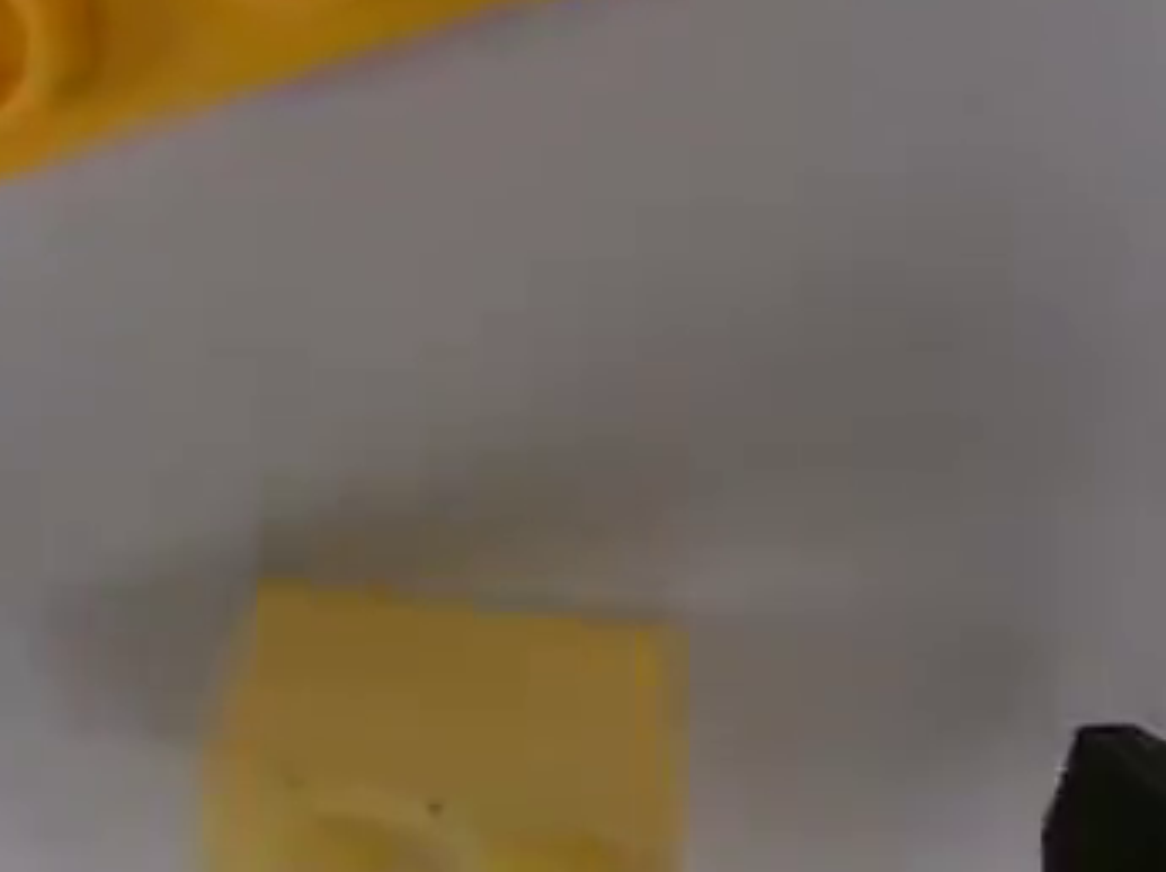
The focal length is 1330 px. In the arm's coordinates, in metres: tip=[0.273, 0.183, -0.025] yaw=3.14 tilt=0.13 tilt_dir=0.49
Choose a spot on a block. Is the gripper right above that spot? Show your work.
Block: pixel (447, 829)
Spot straight below the gripper: (432, 809)
Offset right in the image ≈ 0.002 m
Offset up in the image ≈ 0.008 m
Image right, in the arm's axes = (cos(yaw), sin(yaw)) = (cos(3.14), sin(3.14)) = (-1.000, 0.002)
Image up, in the arm's axes = (-sin(yaw), cos(yaw)) = (-0.002, -1.000)
Move = offset right · image right + offset up · image up = 0.002 · (-1.000, 0.002) + 0.008 · (-0.002, -1.000) = (-0.002, -0.008) m
Goal = tip + move = (0.273, 0.183) + (-0.002, -0.008) = (0.271, 0.175) m
Length of the move = √((-0.002)² + (-0.008)²) = 0.008 m
Lined up (within 0.02 m)? 0.008 < 0.02, so yes
